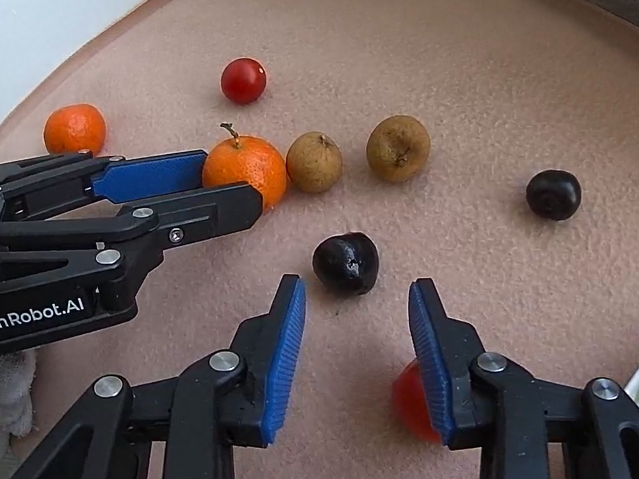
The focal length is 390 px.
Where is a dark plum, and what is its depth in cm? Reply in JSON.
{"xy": [345, 263], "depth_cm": 13.8}
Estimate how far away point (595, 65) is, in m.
0.196
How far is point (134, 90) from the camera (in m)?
0.224
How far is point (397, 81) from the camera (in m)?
0.204
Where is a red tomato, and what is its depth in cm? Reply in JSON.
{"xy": [410, 401], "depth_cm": 10.6}
